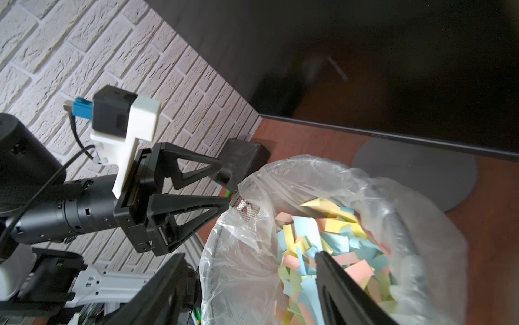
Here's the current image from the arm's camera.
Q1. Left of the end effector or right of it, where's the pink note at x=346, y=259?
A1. right

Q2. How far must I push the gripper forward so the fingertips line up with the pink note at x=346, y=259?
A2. 0.110 m

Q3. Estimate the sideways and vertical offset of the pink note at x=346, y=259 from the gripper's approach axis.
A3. right 0.135 m, then down 0.144 m

